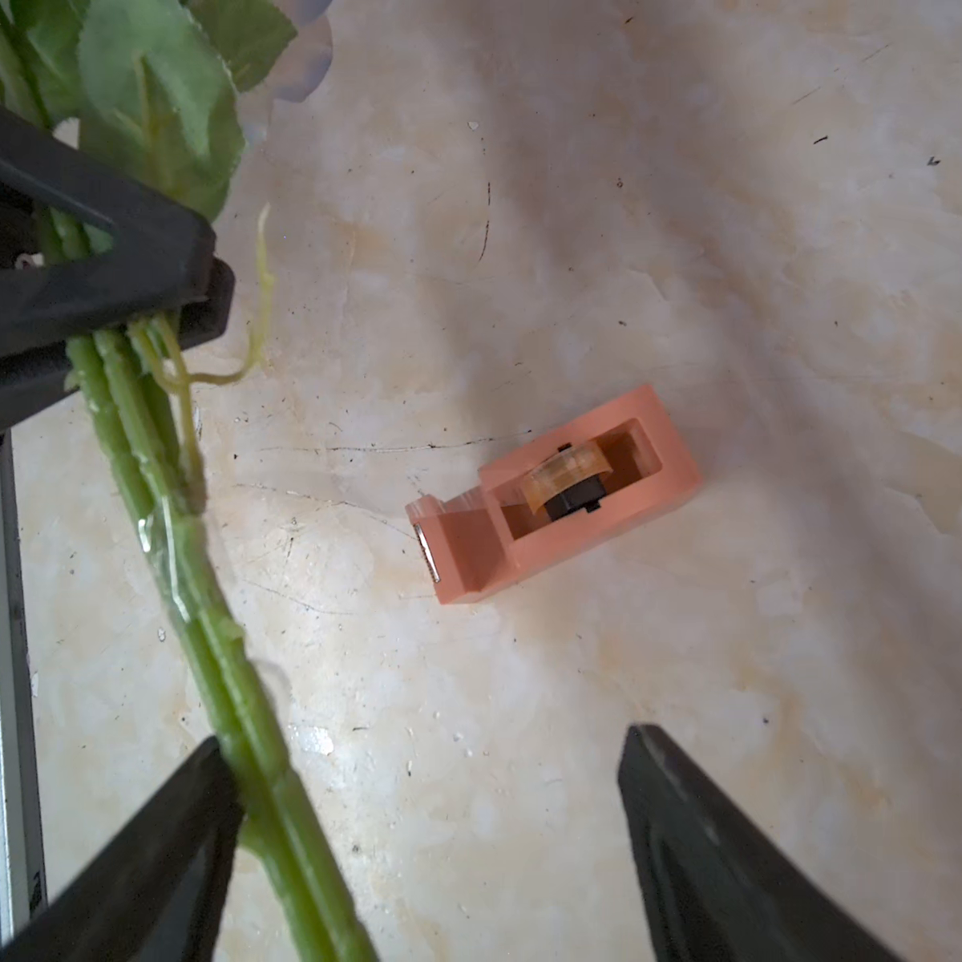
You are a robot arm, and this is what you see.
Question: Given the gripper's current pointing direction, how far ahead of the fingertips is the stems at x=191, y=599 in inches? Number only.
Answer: 0.3

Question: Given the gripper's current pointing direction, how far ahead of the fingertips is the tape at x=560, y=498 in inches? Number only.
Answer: 5.2

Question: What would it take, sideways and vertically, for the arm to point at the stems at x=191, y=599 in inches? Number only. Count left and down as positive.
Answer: (1.6, -1.2)

